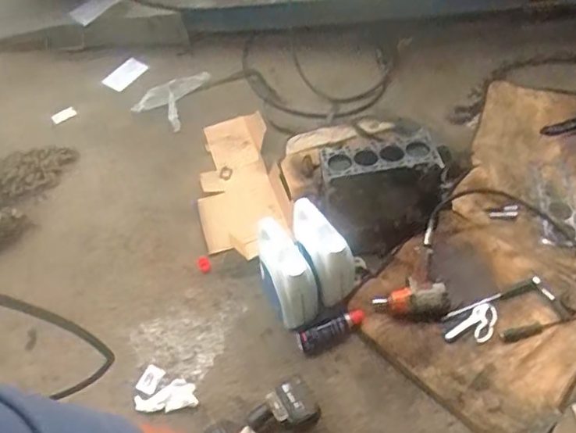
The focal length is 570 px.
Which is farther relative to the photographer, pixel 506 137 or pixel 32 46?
pixel 32 46

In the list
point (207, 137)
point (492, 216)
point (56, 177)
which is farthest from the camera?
point (56, 177)

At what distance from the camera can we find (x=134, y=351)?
1589 mm

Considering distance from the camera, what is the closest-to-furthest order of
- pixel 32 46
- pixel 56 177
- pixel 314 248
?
pixel 314 248 < pixel 56 177 < pixel 32 46

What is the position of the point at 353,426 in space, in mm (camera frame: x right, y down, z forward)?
(162, 515, 1395)

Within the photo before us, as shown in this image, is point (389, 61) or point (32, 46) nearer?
point (389, 61)

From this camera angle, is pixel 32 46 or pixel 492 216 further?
pixel 32 46

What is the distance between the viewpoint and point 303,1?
1.835 m

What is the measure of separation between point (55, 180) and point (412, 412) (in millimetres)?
1443

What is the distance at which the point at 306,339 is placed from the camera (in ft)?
4.890

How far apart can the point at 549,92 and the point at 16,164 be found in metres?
1.937

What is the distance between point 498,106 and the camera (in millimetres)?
1851

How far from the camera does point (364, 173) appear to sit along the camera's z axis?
5.010 ft

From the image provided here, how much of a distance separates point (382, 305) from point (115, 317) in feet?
2.572

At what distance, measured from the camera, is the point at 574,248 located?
1606 millimetres

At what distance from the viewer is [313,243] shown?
143.9 cm

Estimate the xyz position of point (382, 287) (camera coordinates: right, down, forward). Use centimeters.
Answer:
(25.5, 19.0, 152.7)

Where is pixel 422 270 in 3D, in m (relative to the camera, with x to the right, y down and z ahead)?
(0.366, 0.147, 1.543)

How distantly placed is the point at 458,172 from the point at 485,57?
47.1 cm

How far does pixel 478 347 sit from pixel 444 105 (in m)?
0.818

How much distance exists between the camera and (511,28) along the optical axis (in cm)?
188.3

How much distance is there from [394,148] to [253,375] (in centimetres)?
71.9

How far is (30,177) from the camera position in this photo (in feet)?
6.757
